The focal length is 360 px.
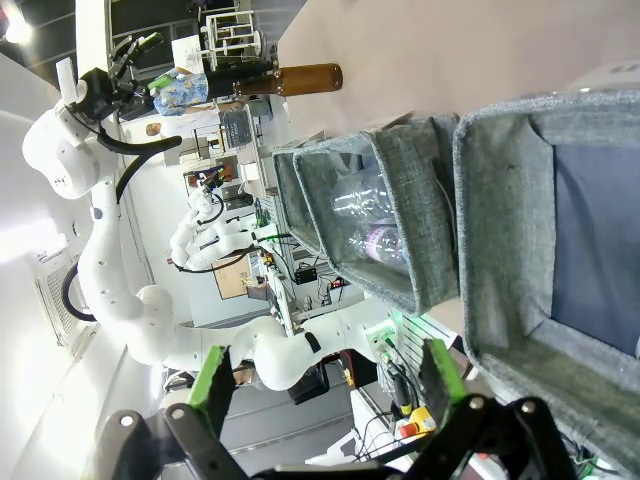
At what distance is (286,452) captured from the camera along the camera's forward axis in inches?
144.25

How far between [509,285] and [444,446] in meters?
0.274

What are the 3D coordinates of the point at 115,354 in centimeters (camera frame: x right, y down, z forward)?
(-218.4, 114.6, 329.2)

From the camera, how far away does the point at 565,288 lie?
0.269m

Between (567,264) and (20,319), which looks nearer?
(567,264)

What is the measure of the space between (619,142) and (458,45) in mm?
204

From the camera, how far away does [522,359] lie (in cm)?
28.7

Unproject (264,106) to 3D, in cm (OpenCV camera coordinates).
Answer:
(-81.3, -204.3, 492.7)

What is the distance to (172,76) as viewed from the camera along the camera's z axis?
3783mm

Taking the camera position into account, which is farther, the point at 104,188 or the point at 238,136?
the point at 238,136

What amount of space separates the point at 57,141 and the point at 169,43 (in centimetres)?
559.8

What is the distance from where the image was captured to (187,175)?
17.198 feet

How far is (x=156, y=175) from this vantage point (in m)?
5.223

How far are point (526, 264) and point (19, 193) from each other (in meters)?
3.132

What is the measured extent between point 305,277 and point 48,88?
10.582 ft

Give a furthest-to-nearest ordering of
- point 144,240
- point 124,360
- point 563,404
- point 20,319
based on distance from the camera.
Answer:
point 144,240 > point 124,360 > point 20,319 > point 563,404

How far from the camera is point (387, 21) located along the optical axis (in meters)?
0.418

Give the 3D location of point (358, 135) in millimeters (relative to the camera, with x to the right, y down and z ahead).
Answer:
(40, -116, 363)

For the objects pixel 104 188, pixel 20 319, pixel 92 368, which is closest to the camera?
pixel 104 188

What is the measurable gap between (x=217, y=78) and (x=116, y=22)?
8.158 feet

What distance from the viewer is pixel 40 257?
226.1 cm

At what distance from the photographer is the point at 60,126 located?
44.5 cm

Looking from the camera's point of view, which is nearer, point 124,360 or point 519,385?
point 519,385
